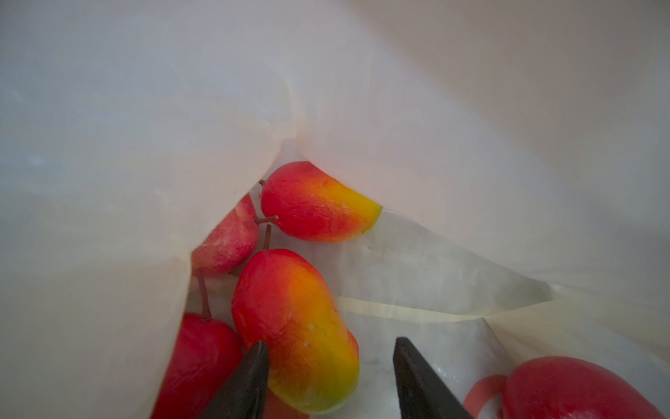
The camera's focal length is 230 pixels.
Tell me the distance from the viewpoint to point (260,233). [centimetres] The depth is 15.7cm.
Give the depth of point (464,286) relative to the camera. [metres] Somewhere near 0.168m.
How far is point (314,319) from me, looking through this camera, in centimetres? Estimated at 11.0cm.
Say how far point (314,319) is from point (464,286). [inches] About 4.7in.
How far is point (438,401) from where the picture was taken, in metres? Around 0.063m.
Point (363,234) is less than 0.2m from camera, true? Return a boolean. true
